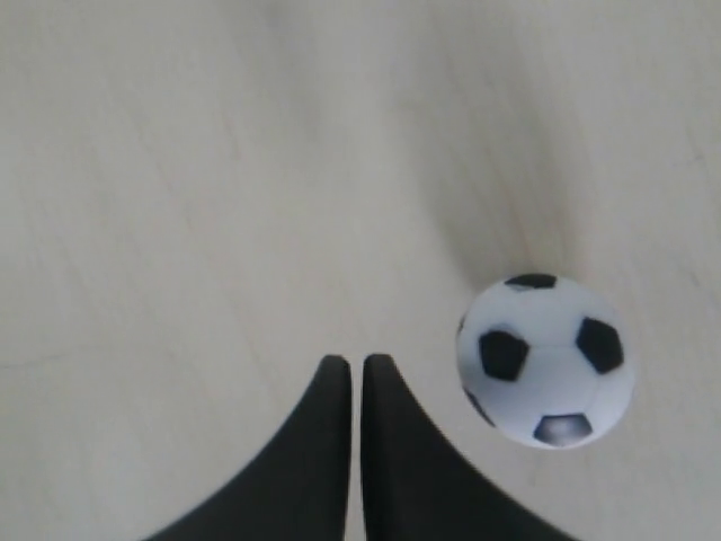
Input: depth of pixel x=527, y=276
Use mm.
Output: 112
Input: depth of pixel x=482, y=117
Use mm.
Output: 126
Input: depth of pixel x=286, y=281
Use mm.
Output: 148
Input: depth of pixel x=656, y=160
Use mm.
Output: 117
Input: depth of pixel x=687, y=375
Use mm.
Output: 123
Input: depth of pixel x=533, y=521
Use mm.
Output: 64
